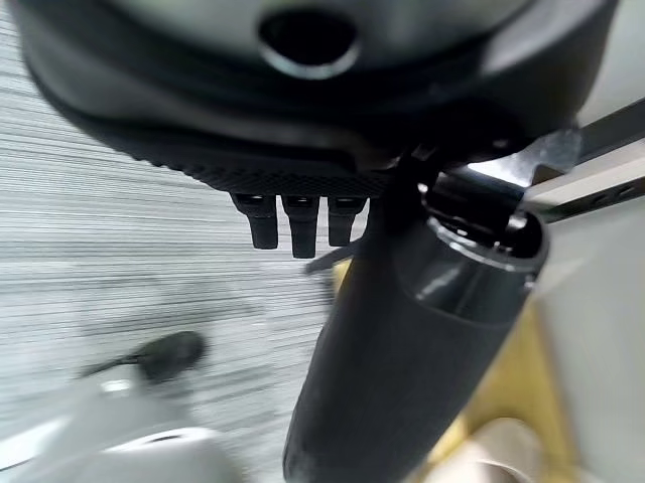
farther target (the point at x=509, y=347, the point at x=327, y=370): The point at x=509, y=347
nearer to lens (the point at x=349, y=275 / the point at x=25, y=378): The point at x=349, y=275
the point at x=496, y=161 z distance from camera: 6cm
